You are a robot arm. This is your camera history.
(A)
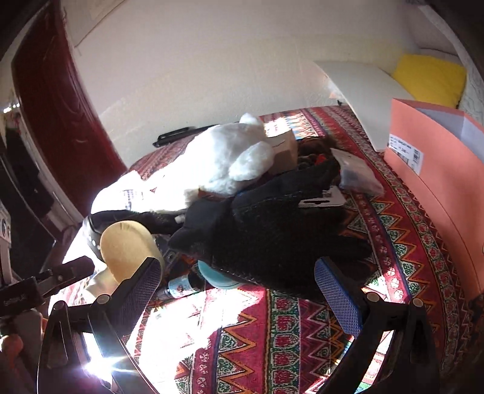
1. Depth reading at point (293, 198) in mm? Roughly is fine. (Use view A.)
195mm
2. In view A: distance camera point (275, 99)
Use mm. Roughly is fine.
704mm
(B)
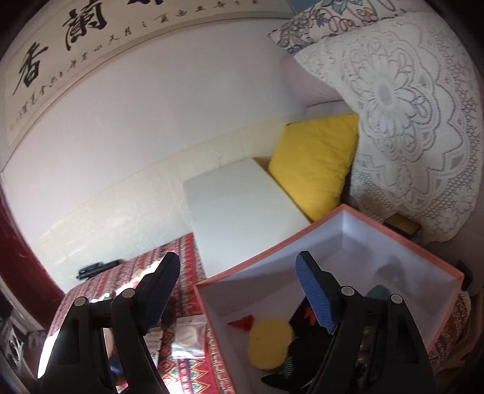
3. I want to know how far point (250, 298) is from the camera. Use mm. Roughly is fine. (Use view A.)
204mm
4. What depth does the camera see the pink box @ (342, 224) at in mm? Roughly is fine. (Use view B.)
415mm
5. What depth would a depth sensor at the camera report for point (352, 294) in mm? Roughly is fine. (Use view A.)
65mm
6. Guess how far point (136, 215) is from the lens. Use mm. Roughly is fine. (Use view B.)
742mm
